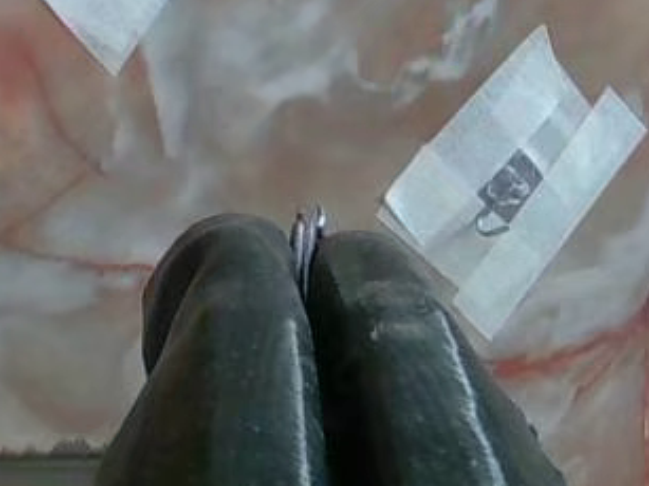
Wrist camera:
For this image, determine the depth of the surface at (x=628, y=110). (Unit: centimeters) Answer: 38.6cm
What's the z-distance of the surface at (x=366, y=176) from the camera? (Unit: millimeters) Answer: 336mm
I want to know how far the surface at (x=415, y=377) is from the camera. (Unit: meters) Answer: 0.066m
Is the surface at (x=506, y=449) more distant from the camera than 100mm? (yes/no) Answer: No
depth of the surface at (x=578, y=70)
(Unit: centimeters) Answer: 36.1cm
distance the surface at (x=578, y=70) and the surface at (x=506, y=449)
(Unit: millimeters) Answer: 322mm
